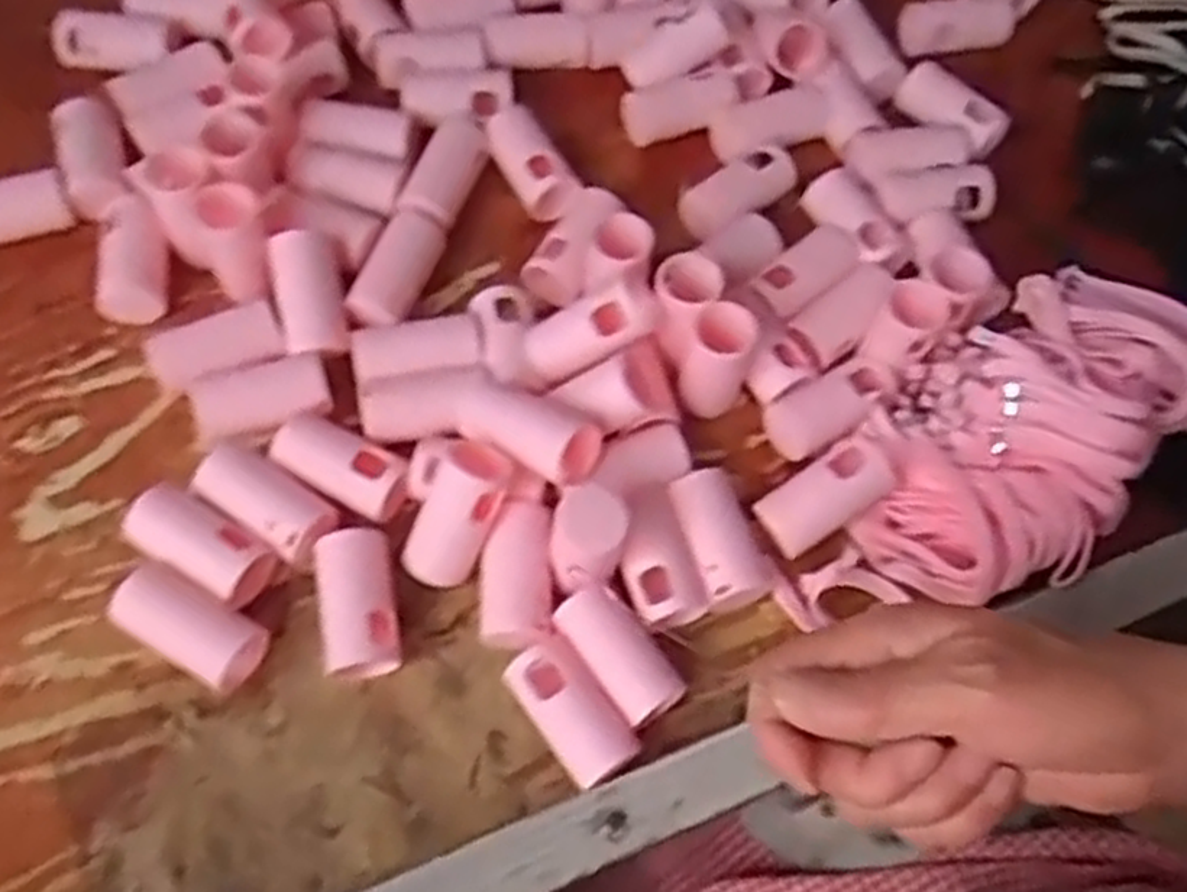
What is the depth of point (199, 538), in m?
0.45
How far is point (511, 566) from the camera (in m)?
0.45
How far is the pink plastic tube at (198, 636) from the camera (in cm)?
44.9
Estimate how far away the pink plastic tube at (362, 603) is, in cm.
46.0
